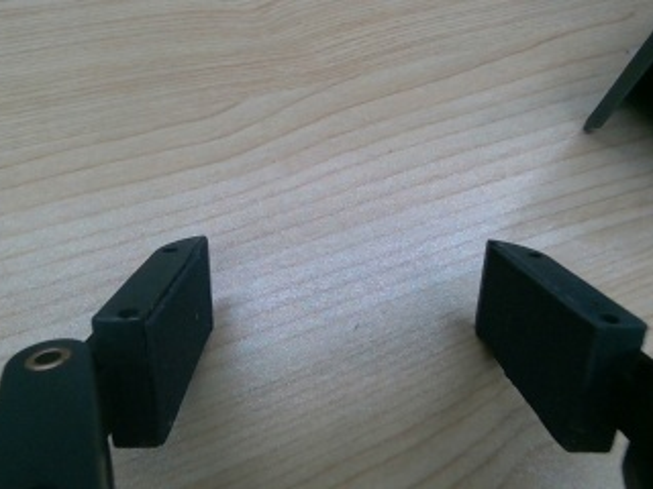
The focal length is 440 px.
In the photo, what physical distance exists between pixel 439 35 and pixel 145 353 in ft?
0.510

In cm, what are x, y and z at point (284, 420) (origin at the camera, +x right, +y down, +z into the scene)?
(-1.0, 4.0, 9.9)

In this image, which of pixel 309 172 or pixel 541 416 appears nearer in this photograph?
pixel 541 416

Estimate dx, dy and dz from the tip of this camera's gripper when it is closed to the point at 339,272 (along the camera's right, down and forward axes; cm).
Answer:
(0.0, 0.0, 0.4)

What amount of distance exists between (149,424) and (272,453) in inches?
1.48

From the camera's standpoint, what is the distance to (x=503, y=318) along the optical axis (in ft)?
0.283

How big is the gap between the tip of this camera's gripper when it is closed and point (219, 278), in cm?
3.2

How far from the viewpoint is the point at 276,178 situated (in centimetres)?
13.1

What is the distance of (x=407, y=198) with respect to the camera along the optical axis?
13.0 cm

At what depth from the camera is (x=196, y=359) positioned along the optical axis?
0.277 feet

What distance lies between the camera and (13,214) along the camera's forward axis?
0.392 ft

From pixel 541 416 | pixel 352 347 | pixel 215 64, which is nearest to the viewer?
pixel 541 416

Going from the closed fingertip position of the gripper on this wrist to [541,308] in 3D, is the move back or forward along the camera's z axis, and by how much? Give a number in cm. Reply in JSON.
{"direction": "back", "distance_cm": 3.9}

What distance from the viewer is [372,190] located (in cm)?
13.1

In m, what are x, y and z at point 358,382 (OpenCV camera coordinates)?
(0.007, 0.032, 0.104)

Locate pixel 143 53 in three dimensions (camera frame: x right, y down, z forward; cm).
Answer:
(-6.5, -6.8, 15.4)

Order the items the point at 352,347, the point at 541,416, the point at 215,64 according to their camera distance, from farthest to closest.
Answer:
the point at 215,64 → the point at 352,347 → the point at 541,416

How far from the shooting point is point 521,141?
0.144m

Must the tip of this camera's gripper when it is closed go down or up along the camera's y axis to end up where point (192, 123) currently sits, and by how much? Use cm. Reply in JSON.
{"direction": "up", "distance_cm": 4.6}

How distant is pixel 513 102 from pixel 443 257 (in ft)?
0.221

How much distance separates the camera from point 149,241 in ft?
0.389

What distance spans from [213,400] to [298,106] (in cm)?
9.4

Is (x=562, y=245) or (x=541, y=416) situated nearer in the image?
(x=541, y=416)

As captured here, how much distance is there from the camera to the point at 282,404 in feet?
0.331

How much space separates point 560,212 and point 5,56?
191mm

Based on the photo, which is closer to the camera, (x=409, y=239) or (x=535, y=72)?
(x=409, y=239)
